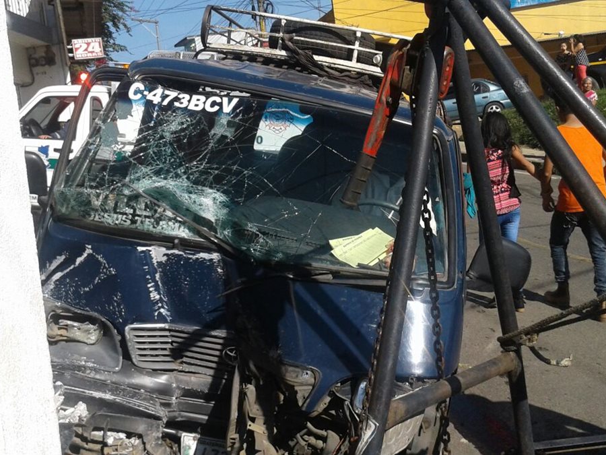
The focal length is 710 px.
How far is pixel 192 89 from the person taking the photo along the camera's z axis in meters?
3.54

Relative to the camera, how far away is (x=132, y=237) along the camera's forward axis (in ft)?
9.88

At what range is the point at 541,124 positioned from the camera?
72.5 inches

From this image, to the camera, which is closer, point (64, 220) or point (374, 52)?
point (64, 220)

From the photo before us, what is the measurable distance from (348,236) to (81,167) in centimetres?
135

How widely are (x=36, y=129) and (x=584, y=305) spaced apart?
8315 millimetres

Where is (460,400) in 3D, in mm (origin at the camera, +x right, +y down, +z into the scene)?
(1055, 1153, 4759)

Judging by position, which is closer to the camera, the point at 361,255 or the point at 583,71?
the point at 361,255

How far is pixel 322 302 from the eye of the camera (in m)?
2.79

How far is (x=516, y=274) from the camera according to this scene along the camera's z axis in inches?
118

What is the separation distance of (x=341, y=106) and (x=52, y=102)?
7401 millimetres

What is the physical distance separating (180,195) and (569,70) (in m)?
11.4

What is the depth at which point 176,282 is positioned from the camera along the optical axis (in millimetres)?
2883

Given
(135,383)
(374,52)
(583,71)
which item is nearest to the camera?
(135,383)

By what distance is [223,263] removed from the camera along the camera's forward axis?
2924 millimetres

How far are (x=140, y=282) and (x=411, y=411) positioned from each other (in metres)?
1.33

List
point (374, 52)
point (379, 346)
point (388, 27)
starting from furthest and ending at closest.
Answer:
point (388, 27), point (374, 52), point (379, 346)

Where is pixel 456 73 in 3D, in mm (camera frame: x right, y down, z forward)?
(474, -478, 2206)

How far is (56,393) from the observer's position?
2.63m

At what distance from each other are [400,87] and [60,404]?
1.70 metres

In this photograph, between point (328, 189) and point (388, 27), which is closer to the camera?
point (328, 189)

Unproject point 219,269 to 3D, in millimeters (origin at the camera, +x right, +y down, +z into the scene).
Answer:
(-346, 175, 2906)

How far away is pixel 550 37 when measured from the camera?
2998cm
